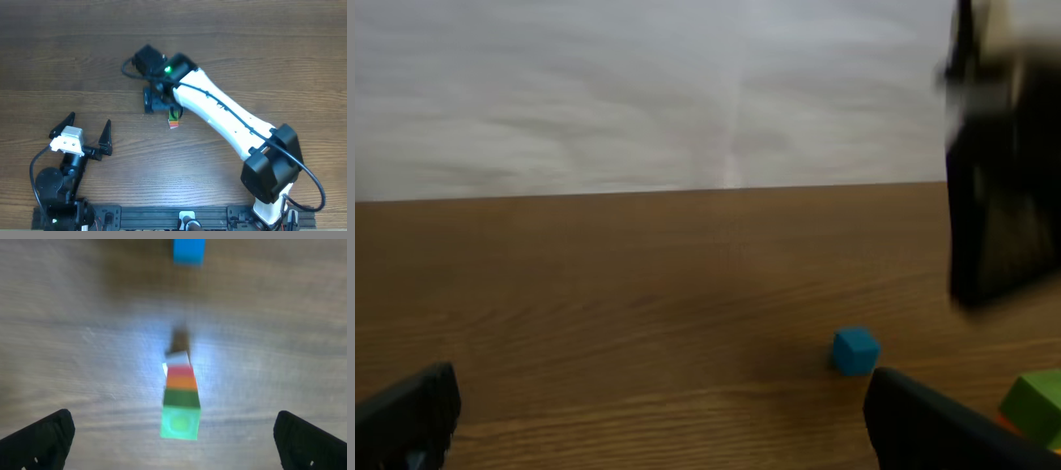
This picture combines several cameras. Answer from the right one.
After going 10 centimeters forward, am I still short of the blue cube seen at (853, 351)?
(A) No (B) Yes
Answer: (B) Yes
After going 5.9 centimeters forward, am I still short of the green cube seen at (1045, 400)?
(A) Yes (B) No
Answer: (A) Yes
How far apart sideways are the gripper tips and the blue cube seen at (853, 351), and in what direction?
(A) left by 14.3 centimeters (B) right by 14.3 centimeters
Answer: (B) right by 14.3 centimeters
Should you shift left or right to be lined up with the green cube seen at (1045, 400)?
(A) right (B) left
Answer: (A) right
